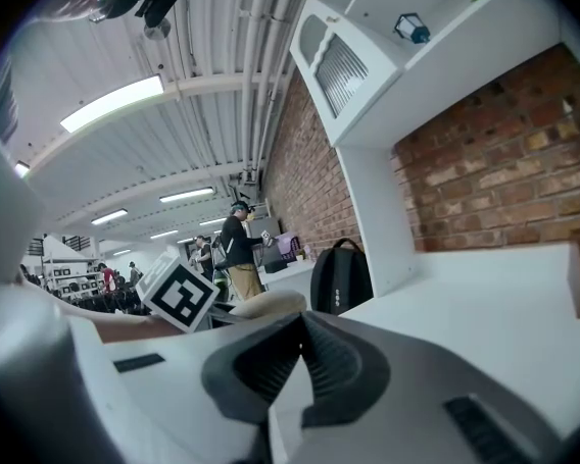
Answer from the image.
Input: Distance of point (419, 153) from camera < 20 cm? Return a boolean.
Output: false
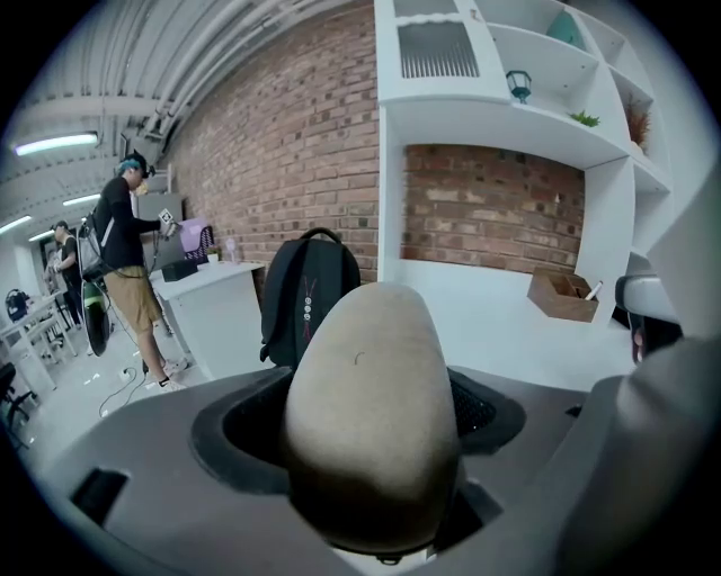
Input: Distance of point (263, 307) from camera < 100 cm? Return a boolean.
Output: true
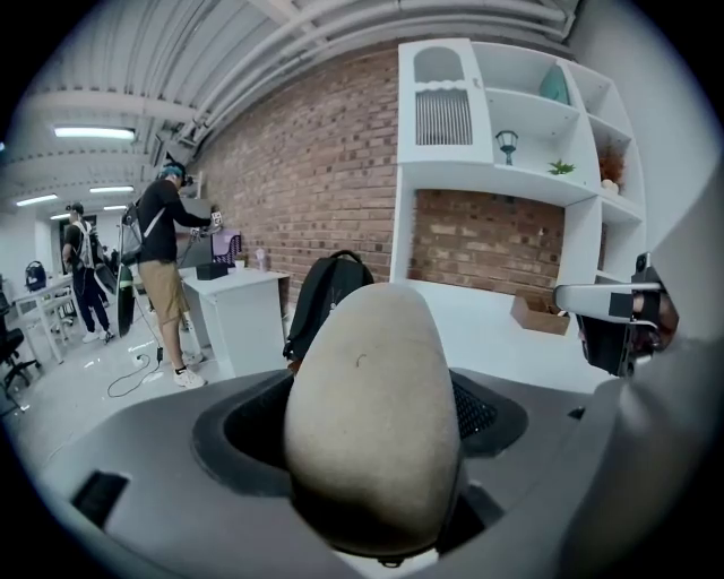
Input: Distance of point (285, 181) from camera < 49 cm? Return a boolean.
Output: false
